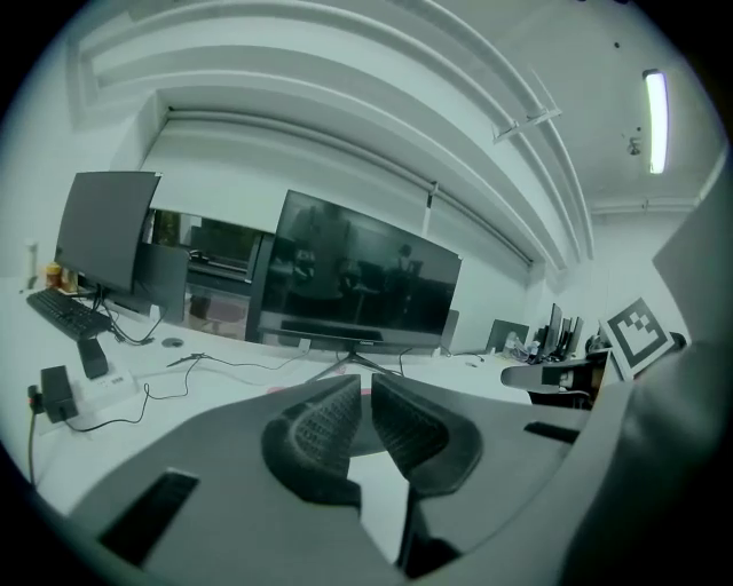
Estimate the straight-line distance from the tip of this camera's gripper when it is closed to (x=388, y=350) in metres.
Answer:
0.630

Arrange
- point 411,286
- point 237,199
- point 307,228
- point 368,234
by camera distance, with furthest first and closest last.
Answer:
point 237,199
point 411,286
point 368,234
point 307,228

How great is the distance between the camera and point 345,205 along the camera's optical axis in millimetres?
890

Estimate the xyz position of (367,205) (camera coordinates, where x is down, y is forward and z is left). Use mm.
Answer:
(-490, 938, -6)

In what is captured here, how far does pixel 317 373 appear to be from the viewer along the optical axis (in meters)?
0.474

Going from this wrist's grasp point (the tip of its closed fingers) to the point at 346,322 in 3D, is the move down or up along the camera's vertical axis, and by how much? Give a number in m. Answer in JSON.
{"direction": "down", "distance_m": 0.036}

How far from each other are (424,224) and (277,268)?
3.282 ft

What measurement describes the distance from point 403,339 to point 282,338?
1.374 feet

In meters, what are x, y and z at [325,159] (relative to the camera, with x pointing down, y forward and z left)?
(-0.734, 0.824, 0.224)

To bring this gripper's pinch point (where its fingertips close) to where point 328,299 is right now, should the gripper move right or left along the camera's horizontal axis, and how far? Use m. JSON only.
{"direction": "left", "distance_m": 0.110}

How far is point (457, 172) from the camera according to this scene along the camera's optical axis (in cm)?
89.5

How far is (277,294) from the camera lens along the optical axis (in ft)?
1.361

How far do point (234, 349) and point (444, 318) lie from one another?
0.741m

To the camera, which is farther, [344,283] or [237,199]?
[237,199]

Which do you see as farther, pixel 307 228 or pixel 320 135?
pixel 320 135

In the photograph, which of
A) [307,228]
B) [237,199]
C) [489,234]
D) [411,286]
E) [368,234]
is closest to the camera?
[307,228]

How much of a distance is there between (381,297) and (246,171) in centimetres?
92.6

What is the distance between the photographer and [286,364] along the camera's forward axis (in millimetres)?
476

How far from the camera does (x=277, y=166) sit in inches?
29.05

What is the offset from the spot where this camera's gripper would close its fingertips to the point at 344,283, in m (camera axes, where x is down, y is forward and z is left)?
(-0.075, 0.363, 0.068)

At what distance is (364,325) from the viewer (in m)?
0.515

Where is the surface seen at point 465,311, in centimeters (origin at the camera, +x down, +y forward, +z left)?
(17.3, 131.8, -81.9)

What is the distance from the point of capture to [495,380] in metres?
0.633

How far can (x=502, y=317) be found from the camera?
1587 mm

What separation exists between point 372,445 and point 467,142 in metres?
1.478

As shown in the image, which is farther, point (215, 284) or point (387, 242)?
point (215, 284)

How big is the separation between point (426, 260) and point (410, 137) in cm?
75.9
